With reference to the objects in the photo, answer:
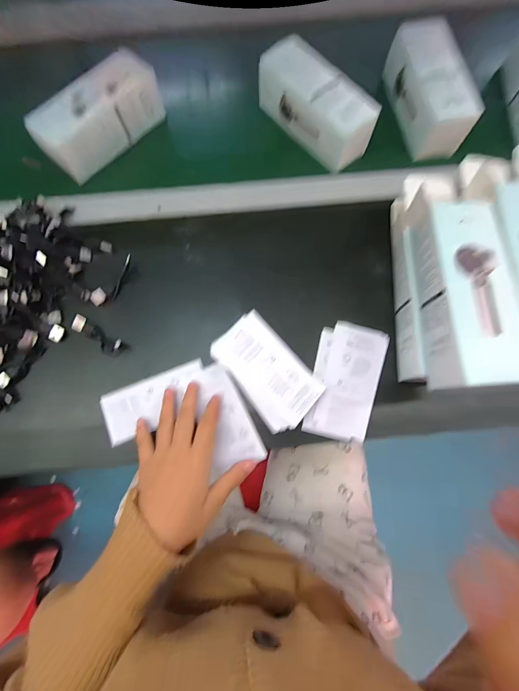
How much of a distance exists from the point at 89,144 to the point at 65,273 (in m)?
0.178

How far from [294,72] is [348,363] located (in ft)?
1.202

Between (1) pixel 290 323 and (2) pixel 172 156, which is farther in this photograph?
(2) pixel 172 156

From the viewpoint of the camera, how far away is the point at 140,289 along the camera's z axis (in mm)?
386

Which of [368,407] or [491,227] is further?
[368,407]

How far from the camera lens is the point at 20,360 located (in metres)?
0.360

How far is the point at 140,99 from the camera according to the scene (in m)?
0.412

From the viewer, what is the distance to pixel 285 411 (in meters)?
0.334

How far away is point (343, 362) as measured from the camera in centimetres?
36.6

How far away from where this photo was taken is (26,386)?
1.180 ft

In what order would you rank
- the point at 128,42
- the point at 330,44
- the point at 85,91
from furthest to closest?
1. the point at 330,44
2. the point at 128,42
3. the point at 85,91

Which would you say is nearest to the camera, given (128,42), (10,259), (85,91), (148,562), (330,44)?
(148,562)

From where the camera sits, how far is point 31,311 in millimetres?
361

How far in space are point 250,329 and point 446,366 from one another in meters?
0.195

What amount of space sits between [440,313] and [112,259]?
375 mm

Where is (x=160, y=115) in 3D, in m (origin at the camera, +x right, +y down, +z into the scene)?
(-0.142, -0.329, 0.443)

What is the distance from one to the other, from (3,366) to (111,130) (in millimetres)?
329

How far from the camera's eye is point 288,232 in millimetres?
413

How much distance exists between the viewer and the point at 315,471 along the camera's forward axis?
1.601 ft

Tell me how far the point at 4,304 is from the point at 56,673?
349 mm

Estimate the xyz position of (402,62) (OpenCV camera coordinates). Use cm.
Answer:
(19.3, -38.3, 41.9)

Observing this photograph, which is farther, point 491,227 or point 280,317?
point 280,317

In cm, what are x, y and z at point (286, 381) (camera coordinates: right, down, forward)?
(2.9, 3.9, 33.9)
